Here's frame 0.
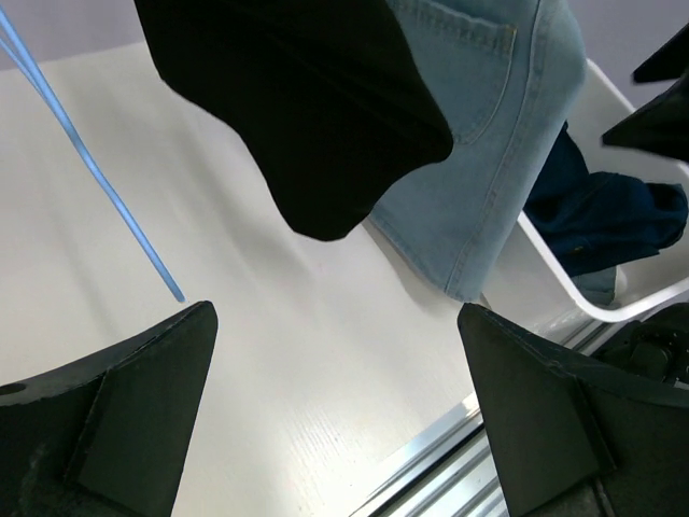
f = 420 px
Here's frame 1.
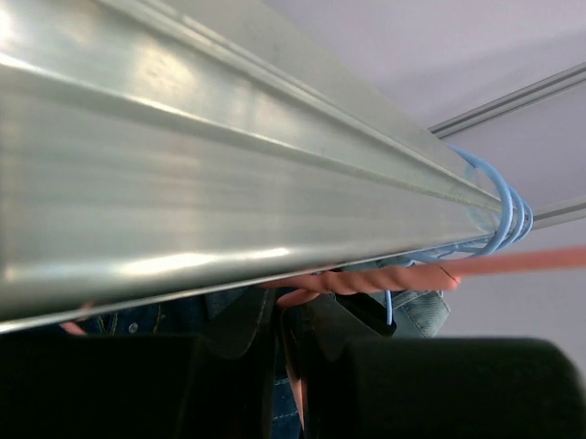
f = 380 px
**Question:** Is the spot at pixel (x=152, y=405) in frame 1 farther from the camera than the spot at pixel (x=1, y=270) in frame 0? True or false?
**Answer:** false

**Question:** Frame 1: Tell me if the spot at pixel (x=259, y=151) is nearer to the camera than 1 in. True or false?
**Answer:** false

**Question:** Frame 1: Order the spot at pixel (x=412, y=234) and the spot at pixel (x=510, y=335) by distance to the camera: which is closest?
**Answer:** the spot at pixel (x=412, y=234)

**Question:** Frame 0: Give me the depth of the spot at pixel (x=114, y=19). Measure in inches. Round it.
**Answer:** 24 in

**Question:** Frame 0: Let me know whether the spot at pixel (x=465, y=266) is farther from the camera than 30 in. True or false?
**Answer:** false

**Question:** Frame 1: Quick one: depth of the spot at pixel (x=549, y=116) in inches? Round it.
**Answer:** 30 in

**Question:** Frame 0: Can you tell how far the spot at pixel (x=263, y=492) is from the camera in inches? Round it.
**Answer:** 16 in

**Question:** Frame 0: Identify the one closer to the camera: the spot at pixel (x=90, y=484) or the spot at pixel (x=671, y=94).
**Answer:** the spot at pixel (x=90, y=484)

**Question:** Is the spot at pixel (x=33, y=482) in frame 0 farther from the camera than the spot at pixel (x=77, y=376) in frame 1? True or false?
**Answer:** true

